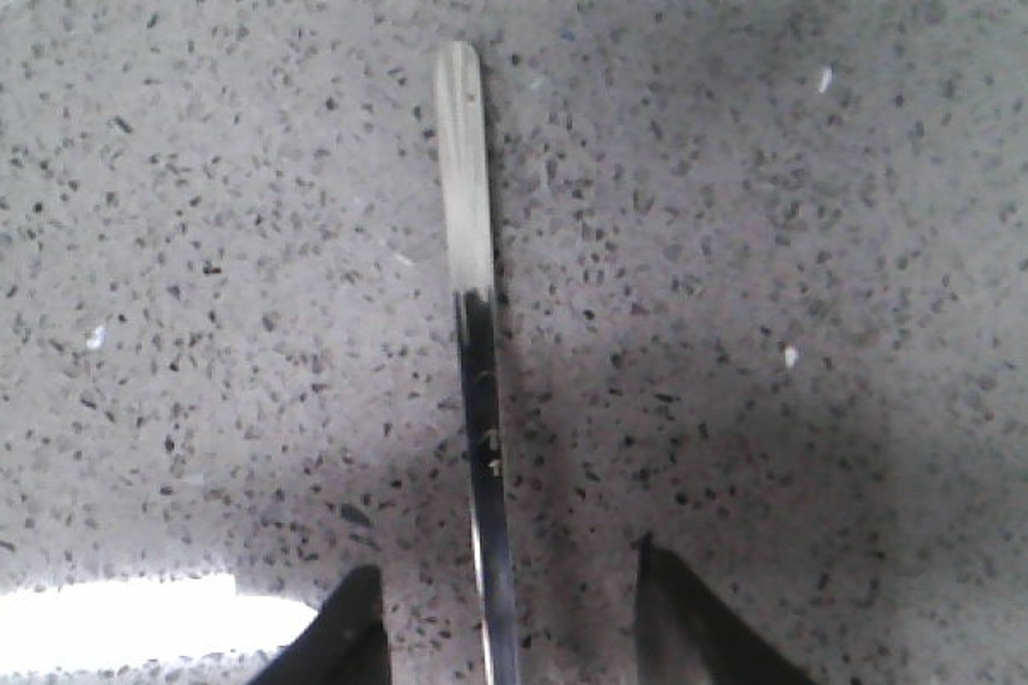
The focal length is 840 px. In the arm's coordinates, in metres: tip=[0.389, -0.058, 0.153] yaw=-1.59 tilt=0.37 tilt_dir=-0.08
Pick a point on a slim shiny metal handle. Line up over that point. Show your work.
Slim shiny metal handle: at (460, 110)
Spot straight below the gripper: (513, 563)
Offset right in the image ≈ -0.008 m
Offset up in the image ≈ 0.085 m
Image right, in the arm's axes = (cos(yaw), sin(yaw)) = (cos(-1.59), sin(-1.59)) = (-0.019, -1.000)
Image up, in the arm's axes = (-sin(yaw), cos(yaw)) = (1.000, -0.019)
Move = offset right · image right + offset up · image up = -0.008 · (-0.019, -1.000) + 0.085 · (1.000, -0.019) = (0.085, 0.006) m
Goal = tip + move = (0.389, -0.058) + (0.085, 0.006) = (0.474, -0.052) m
Length of the move = √(0.085² + 0.006²) = 0.085 m
Lined up before moving (within 0.02 m)? 0.085 ≥ 0.02, so no
